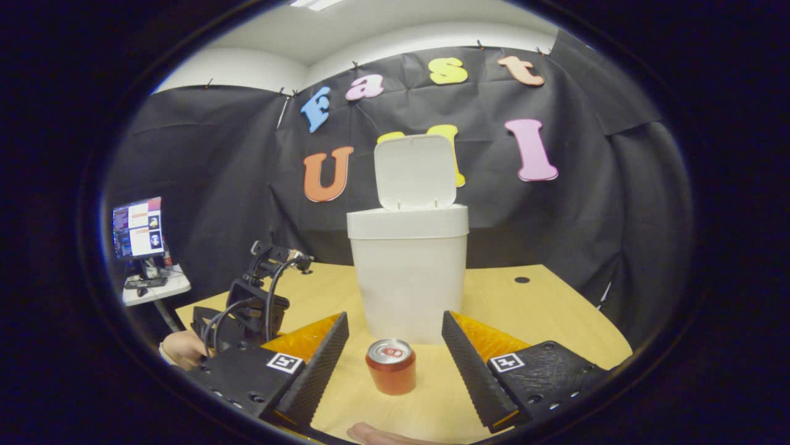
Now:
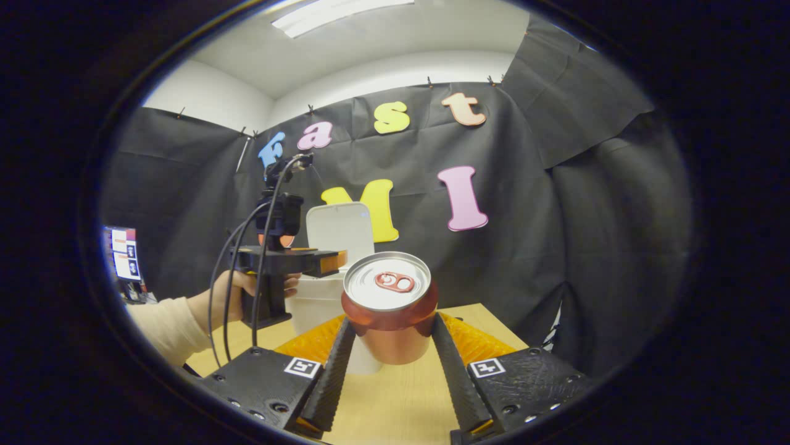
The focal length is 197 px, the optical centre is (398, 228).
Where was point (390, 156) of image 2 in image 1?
[451, 104]
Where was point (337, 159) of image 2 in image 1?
[392, 107]
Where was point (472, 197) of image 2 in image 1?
[541, 149]
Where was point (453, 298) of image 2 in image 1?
[517, 256]
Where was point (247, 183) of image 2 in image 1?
[290, 138]
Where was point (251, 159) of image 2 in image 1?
[293, 115]
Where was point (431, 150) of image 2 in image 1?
[494, 102]
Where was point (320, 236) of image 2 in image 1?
[390, 171]
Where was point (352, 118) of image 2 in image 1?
[405, 71]
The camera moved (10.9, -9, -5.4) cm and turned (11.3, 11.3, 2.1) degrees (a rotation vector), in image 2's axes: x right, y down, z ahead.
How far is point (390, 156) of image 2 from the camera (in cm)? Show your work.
Same point in image 1: (451, 104)
Lens distortion: too large to triangulate
Depth: about 88.6 cm
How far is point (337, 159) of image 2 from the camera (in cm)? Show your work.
Same point in image 1: (392, 107)
Lens distortion: too large to triangulate
Depth: about 93.2 cm
